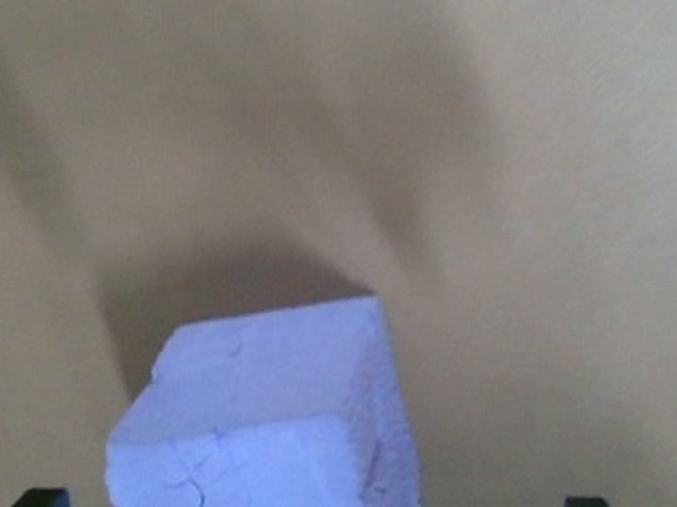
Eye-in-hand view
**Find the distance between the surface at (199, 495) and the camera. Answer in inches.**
Maybe 7.5 in.

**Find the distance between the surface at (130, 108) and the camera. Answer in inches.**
Maybe 8.7 in.

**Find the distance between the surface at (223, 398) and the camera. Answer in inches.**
Maybe 7.8 in.

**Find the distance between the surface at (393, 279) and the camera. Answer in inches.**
Maybe 9.0 in.

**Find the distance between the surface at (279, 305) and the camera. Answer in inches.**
Maybe 9.3 in.

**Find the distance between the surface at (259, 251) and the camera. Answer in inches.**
Maybe 9.1 in.

